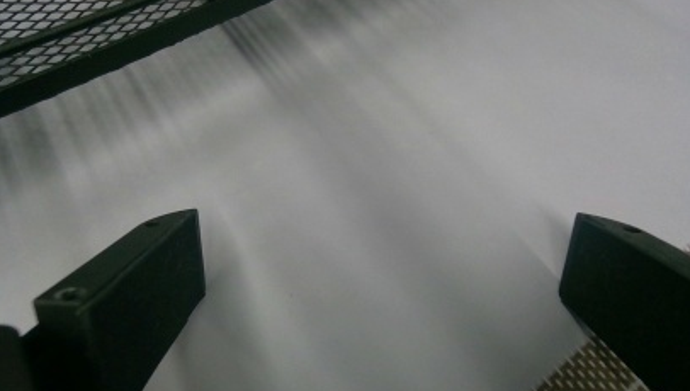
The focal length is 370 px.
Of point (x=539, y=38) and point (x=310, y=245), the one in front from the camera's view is point (x=310, y=245).
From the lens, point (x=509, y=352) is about 93 millimetres away.
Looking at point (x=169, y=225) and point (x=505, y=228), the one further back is point (x=505, y=228).
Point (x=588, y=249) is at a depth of 77 millimetres.
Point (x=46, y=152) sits 120 millimetres from the camera.
